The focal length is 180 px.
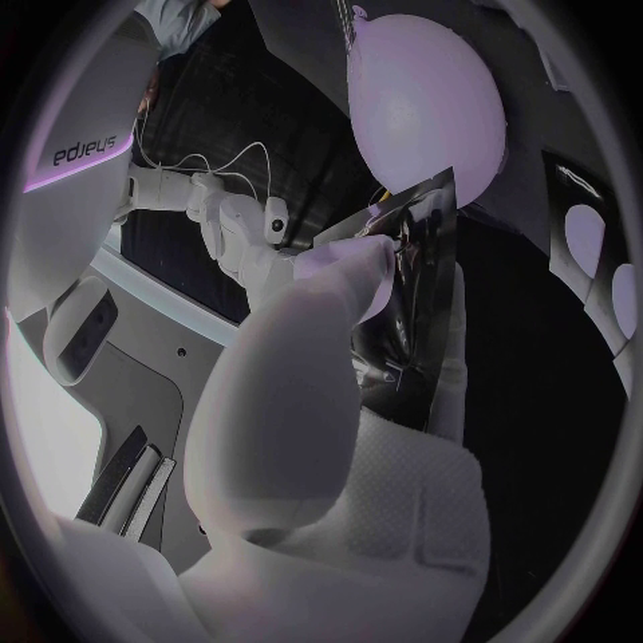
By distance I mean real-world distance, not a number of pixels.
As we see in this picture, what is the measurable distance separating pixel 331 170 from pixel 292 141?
0.300 meters

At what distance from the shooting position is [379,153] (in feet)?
0.439

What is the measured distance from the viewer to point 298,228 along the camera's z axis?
1281mm

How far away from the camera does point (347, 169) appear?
105.7cm

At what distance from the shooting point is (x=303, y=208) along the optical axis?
1200 mm

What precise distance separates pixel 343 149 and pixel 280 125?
420mm

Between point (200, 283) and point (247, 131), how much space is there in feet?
3.690

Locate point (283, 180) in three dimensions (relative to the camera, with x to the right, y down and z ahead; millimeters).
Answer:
(-265, -765, 1065)

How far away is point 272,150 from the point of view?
93.9 cm

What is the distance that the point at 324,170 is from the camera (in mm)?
1056

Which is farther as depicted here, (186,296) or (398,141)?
(186,296)

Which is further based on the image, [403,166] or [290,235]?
[290,235]

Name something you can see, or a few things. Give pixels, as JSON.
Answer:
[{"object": "balloon", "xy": [429, 94]}]

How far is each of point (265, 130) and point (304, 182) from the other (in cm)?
38.3

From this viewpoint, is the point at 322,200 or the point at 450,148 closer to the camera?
the point at 450,148

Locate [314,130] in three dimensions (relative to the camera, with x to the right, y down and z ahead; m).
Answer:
(-0.054, -0.959, 0.896)

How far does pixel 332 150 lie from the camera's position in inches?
38.61

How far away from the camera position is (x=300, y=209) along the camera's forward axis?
1201 mm
